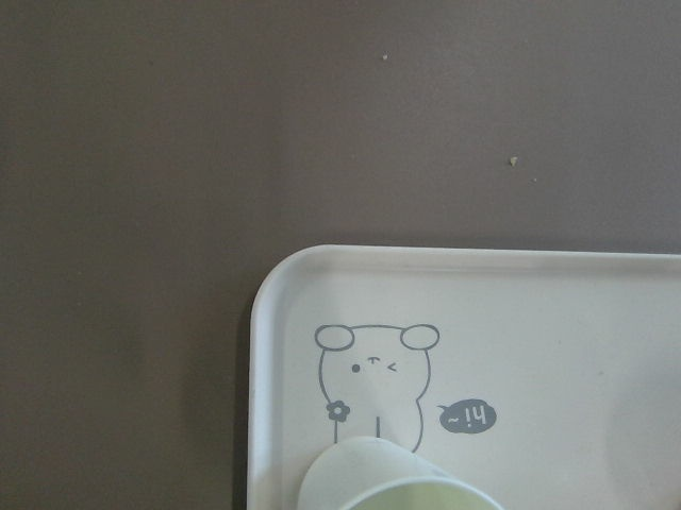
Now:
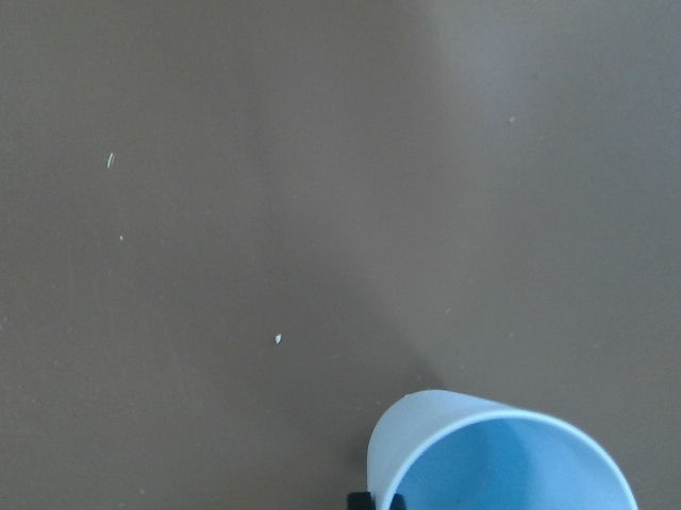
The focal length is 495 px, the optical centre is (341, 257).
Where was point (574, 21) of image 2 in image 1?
out of view
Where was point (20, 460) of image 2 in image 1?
out of view
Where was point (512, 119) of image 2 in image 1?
out of view
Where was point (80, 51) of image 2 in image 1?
out of view
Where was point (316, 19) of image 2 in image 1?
out of view
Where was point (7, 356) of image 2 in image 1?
out of view
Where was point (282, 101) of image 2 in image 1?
out of view
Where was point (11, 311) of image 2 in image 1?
out of view
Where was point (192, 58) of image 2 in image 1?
out of view
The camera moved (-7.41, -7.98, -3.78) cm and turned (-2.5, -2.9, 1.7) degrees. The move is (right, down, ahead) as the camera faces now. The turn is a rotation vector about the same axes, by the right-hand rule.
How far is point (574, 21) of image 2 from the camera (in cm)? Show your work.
Match in image 1: out of view, so can't triangulate
Depth by eye ≈ 28.8 cm
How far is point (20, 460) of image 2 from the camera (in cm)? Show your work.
Match in image 1: out of view, so can't triangulate
Depth by eye ≈ 24.2 cm
